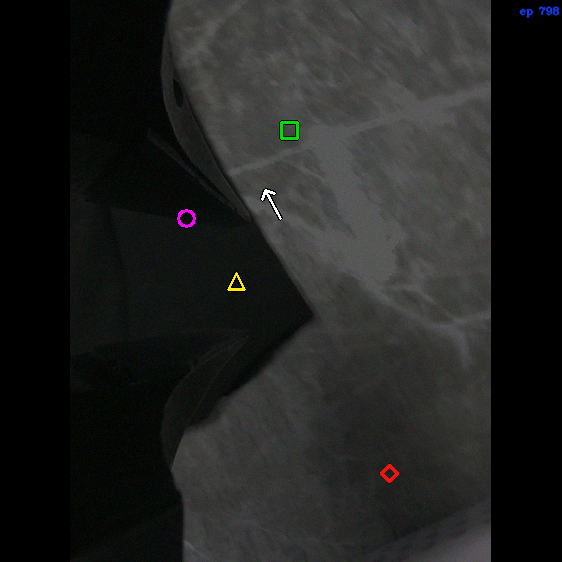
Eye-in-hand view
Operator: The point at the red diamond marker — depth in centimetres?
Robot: 16.3 centimetres
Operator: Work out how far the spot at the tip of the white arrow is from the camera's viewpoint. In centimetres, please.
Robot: 21.6 centimetres
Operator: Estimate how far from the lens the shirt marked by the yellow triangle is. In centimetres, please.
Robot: 21.2 centimetres
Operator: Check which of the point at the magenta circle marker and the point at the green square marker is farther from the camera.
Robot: the point at the green square marker
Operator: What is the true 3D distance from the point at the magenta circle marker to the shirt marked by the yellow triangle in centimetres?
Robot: 8.0 centimetres
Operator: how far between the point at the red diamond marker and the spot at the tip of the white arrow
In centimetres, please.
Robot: 17.0 centimetres
